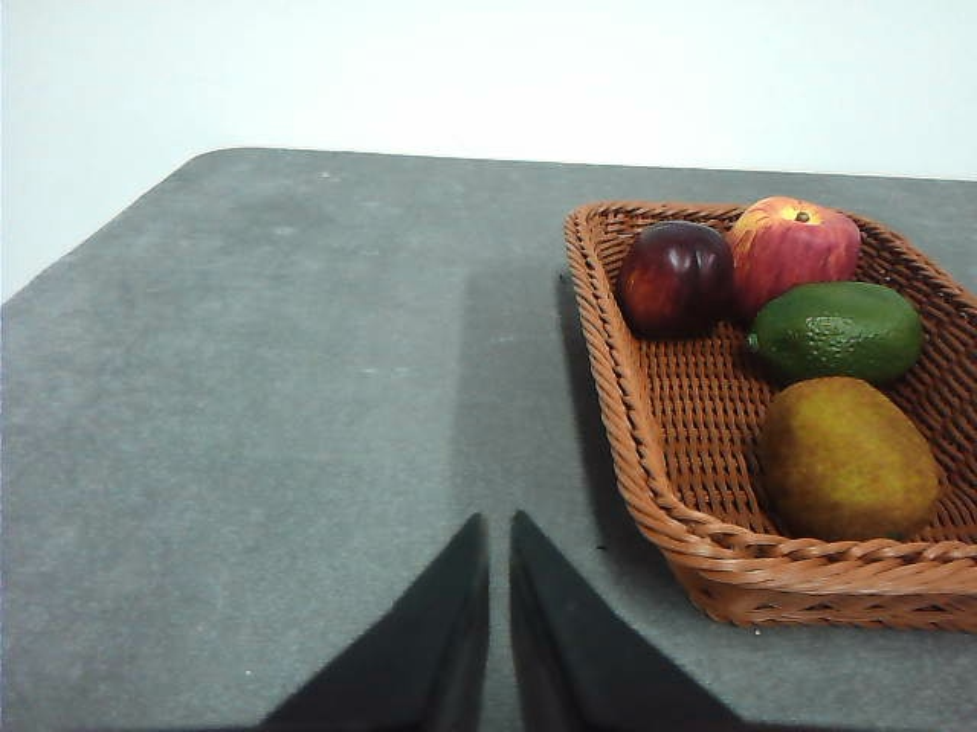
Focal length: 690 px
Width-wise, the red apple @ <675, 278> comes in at 6.1 centimetres.
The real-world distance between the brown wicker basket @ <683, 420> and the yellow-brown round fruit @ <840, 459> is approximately 9.1 centimetres.
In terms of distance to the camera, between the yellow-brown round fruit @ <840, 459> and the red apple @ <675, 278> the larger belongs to the red apple.
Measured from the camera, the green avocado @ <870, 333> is 32.6 centimetres away.
